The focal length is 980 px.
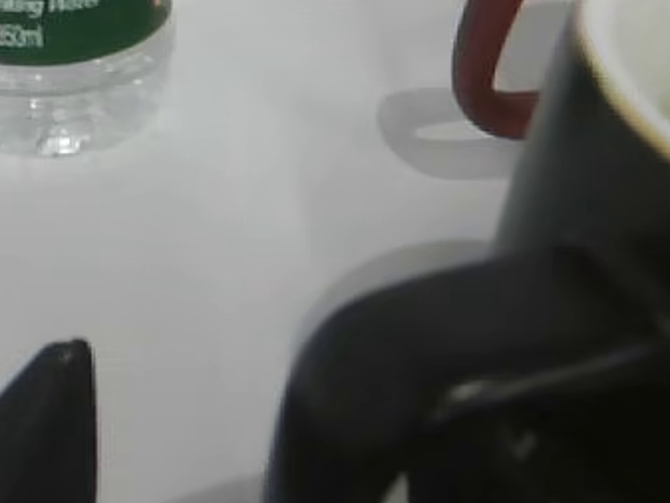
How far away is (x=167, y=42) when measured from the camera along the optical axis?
228 mm

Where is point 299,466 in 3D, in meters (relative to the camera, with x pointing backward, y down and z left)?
(-0.094, 0.020, 0.003)

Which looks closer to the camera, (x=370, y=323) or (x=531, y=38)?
(x=370, y=323)

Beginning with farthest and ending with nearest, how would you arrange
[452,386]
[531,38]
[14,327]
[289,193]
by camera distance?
[531,38], [289,193], [14,327], [452,386]

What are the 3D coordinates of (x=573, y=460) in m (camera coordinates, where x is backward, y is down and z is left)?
(-0.095, 0.019, -0.021)

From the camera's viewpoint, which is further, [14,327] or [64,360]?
[14,327]

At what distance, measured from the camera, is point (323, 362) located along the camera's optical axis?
3.70 inches

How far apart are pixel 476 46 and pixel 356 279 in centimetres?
5.4

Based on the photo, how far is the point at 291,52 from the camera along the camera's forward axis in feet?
0.878

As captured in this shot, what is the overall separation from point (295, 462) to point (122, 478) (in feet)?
0.235

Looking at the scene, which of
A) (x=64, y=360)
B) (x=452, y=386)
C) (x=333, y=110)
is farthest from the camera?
(x=333, y=110)

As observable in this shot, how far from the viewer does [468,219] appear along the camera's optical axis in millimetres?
216

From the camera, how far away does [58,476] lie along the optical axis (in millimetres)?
99

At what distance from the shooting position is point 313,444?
0.091 m

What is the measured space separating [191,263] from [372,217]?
0.137ft

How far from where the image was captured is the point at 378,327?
93 millimetres

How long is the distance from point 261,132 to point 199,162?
2.0 centimetres

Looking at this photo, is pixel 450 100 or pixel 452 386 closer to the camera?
pixel 452 386

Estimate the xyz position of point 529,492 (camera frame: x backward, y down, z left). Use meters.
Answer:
(-0.089, 0.020, -0.016)

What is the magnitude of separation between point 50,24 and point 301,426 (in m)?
0.135

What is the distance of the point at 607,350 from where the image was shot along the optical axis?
0.086 m

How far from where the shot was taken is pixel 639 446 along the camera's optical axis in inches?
3.65

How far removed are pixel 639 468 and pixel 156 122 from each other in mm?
167
